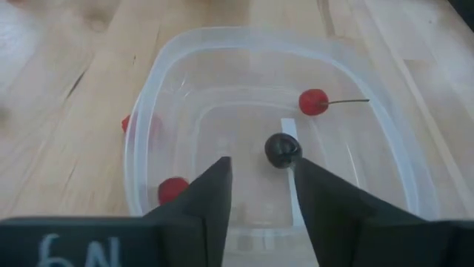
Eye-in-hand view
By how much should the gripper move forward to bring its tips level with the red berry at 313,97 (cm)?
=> 10.2
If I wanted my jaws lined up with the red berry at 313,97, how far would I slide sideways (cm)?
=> right 5.3
